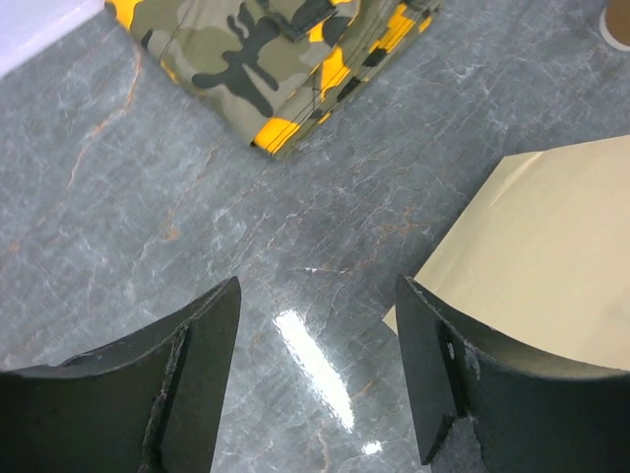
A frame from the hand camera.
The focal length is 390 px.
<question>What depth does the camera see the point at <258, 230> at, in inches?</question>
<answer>The depth is 16.6 inches.</answer>
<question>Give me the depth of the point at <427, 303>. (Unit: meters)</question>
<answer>Around 0.112 meters.</answer>
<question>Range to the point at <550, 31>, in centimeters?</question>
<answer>It's about 42.4 centimeters away.</answer>
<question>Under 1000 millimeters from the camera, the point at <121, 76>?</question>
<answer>Yes</answer>
